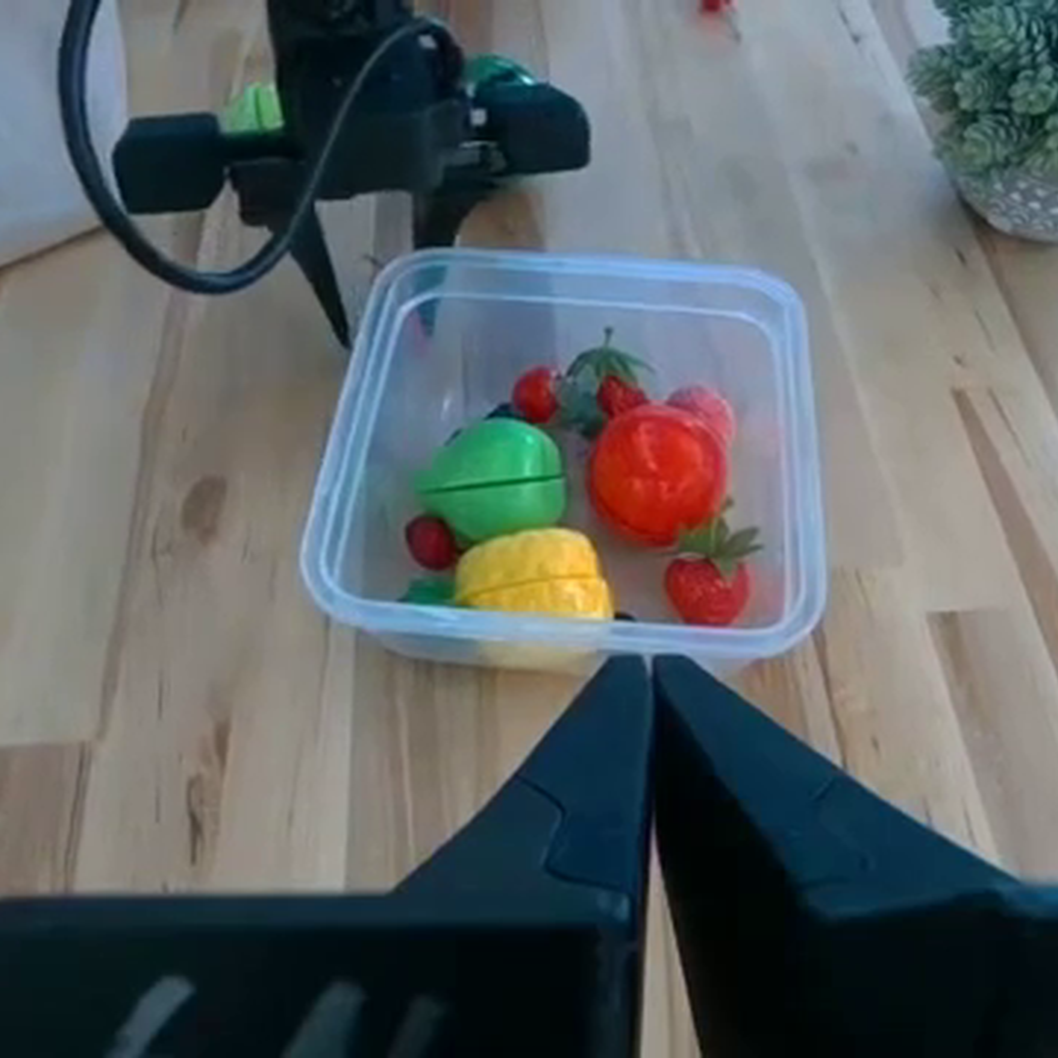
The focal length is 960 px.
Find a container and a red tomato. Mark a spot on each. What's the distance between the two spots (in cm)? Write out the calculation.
Container: pixel (474, 312), depth ≈ 39.9 cm
Red tomato: pixel (656, 459), depth ≈ 36.1 cm
Offset in the image plane ≈ 9.7 cm
Depth offset = 39.9 - 36.1 = 3.8 cm
Total distance = √(offset in the image plane² + depth offset²) = √(9.7² + 3.8²) = 10.4 cm
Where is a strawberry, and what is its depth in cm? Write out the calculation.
Position in the image: (709, 577)
Edges: (680, 558), (751, 588)
Apparent size = √((751 - 680)² + (588 - 558)²) = 77 px
True size ≈ 2.9 cm
Distance = focal length · true size / apparent size = 960 · 2.9 / 77 = 36.2 cm
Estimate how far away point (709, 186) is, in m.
0.51
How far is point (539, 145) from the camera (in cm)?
39.5
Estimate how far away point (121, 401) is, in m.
0.43
